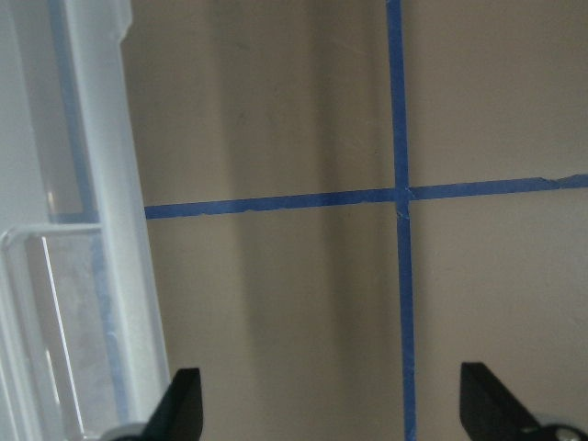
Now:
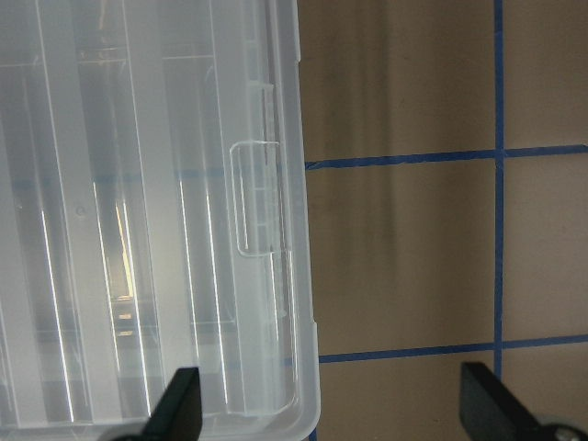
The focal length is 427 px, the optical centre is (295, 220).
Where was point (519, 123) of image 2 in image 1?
[433, 146]
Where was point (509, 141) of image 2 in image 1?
[415, 176]
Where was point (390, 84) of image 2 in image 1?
[222, 89]
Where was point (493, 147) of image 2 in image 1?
[393, 185]
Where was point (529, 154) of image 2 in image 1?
[451, 195]
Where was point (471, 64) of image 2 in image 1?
[350, 54]
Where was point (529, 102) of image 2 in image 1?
[449, 112]
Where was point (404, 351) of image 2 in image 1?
out of view
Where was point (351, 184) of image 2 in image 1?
[174, 242]
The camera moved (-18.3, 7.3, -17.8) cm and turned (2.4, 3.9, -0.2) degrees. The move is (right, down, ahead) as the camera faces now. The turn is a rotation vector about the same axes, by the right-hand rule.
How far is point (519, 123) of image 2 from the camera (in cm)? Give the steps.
Match in image 1: (433, 146)
Lens distortion: small
With the camera's turn undone = (433, 146) rotated by (-2.4, -3.9, 0.2) degrees = (401, 166)
Disparity in x = 401 - 519 = -118 px
Pixels from centre = 401 - 295 = 106 px
Depth = (focal length × move right - pixels from centre × move ahead) / disparity = (427 × (-18.3) - 106 × (-17.8)) / (-118) = (-7814.1 - (-1886.8)) / (-118) = -5927.3 / (-118) = 50.2 cm
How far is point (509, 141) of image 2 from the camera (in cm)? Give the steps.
Match in image 1: (415, 176)
Lens distortion: small
With the camera's turn undone = (415, 176) rotated by (-2.4, -3.9, 0.2) degrees = (384, 195)
Disparity in x = 384 - 509 = -125 px
Pixels from centre = 384 - 295 = 89 px
Depth = (focal length × move right - pixels from centre × move ahead) / disparity = (427 × (-18.3) - 89 × (-17.8)) / (-125) = (-7814.1 - (-1584.2)) / (-125) = -6229.9 / (-125) = 49.8 cm
